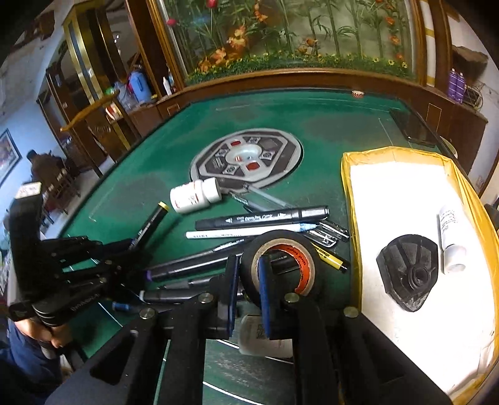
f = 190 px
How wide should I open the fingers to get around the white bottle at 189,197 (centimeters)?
4 cm
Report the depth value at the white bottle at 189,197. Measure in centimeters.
23 cm
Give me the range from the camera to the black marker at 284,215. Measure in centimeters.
18 cm
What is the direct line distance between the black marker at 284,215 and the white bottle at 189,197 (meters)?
0.12 m
